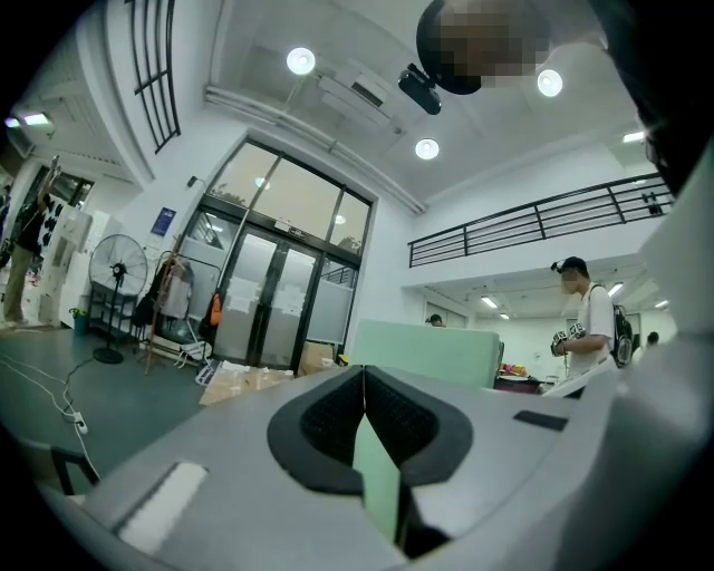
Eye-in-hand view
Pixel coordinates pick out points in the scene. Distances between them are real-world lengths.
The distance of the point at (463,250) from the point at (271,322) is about 3.80 m.
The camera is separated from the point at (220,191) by 2.26 m.
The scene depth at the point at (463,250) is 3.01 m.
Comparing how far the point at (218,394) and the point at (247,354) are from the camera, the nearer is the point at (218,394).
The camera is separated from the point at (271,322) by 2.59 m.
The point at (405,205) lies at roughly 4.24 m from the camera.
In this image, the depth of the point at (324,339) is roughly 3.12 m.
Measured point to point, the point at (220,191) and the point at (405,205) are 4.24 m apart.
